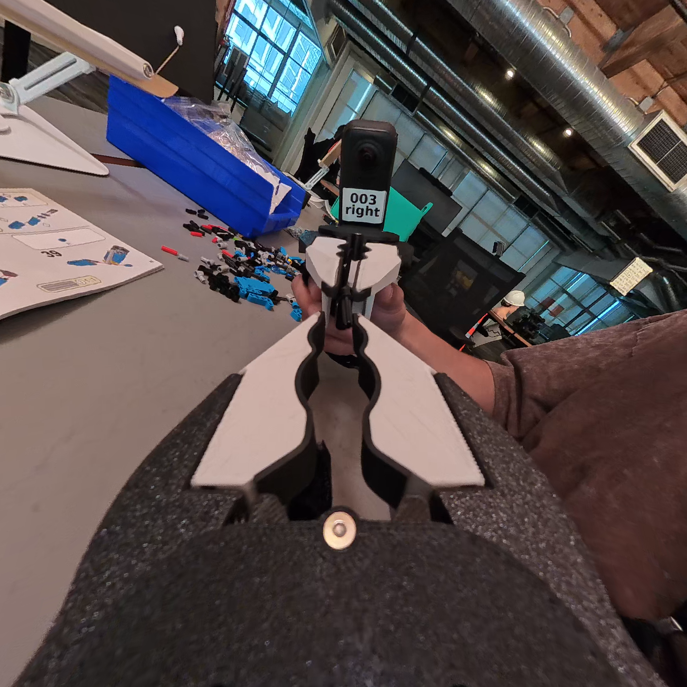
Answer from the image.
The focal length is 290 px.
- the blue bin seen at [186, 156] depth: 0.453 meters.
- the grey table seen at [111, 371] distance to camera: 0.188 meters.
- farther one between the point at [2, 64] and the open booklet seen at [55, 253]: The point at [2, 64].
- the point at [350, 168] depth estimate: 0.245 meters.
